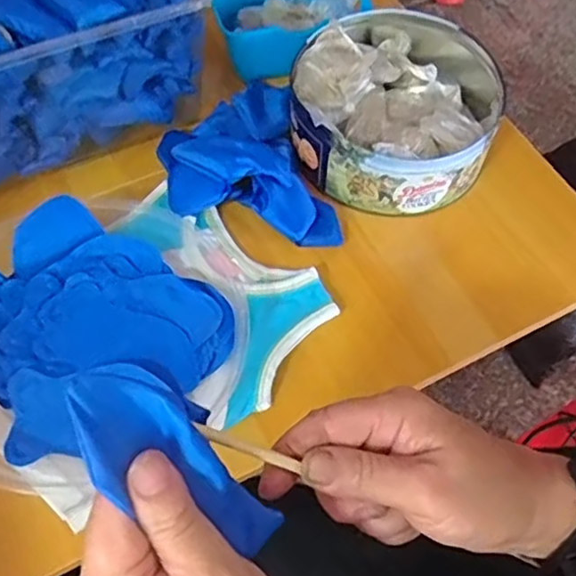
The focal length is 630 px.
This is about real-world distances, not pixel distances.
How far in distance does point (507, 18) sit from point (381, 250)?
1.10 metres

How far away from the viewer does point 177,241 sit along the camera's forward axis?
0.54m

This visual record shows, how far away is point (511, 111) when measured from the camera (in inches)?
50.01

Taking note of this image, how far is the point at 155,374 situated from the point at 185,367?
0.02 m

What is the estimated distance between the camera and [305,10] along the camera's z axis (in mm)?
645

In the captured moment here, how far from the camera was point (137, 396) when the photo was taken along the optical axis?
241 mm

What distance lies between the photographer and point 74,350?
18.74 inches

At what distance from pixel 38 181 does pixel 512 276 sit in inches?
16.91

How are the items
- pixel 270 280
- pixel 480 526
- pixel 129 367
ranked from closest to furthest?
pixel 480 526 → pixel 129 367 → pixel 270 280

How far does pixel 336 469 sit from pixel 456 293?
28.2 centimetres

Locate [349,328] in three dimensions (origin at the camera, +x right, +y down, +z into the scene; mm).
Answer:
(51, 34, 520)

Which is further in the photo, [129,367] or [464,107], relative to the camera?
[464,107]

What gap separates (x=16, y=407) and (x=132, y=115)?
273 mm

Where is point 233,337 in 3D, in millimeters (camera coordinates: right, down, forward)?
(-42, 39, 492)

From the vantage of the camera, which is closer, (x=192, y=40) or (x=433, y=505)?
(x=433, y=505)

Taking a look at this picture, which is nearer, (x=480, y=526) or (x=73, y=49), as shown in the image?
(x=480, y=526)

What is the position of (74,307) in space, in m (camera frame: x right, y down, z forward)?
(-0.164, 0.016, 0.490)

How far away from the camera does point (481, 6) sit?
55.32 inches

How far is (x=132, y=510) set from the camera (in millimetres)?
230

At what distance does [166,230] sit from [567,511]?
1.236 feet

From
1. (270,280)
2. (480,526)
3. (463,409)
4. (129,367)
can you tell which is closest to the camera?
(480,526)

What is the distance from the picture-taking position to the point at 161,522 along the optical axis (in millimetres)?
232

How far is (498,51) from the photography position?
1.36m
